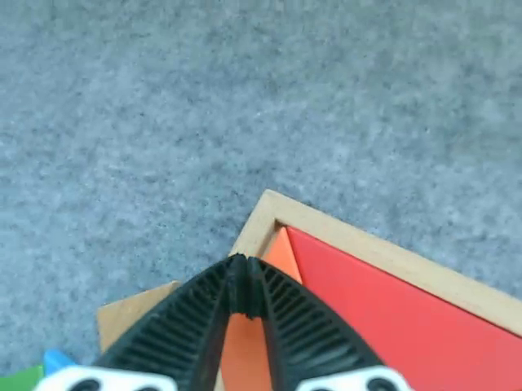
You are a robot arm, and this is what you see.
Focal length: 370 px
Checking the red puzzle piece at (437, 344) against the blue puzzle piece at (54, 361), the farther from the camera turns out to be the blue puzzle piece.
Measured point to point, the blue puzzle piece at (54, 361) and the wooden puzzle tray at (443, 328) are 0.14 m apart.
